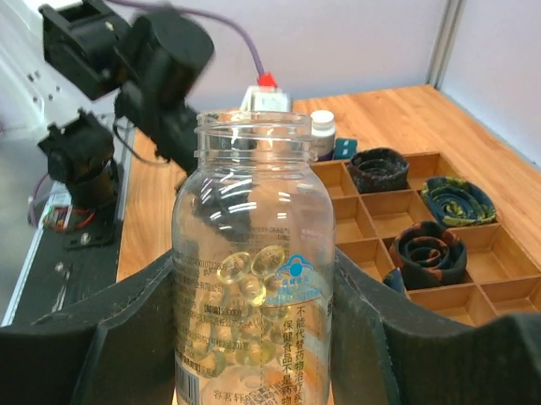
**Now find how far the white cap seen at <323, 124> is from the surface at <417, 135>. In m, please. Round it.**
0.24 metres

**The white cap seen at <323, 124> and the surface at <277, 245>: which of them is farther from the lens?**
the white cap seen at <323, 124>

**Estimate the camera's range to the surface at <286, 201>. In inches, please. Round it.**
4 inches

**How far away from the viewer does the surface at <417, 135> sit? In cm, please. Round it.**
73 centimetres

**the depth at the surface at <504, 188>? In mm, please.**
599 millimetres

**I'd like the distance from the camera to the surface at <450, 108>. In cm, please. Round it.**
81 centimetres

